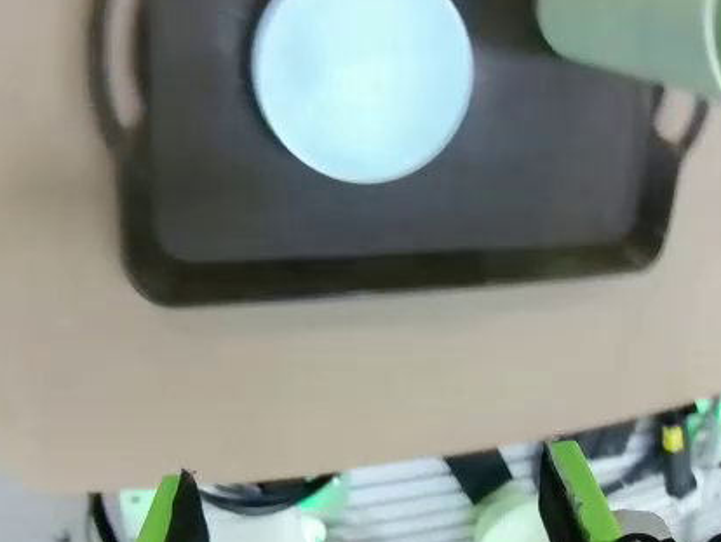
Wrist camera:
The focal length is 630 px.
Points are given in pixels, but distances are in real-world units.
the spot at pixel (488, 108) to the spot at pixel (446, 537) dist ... 58.2 centimeters.
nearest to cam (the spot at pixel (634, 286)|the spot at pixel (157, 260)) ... The spot at pixel (157, 260).
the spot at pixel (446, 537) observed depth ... 77.4 centimeters.
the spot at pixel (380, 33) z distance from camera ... 31.3 centimeters.
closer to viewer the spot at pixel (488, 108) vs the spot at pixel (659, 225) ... The spot at pixel (488, 108).
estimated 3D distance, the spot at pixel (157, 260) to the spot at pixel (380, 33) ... 18.3 centimeters.
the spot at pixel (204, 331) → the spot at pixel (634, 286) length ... 39.7 centimeters.
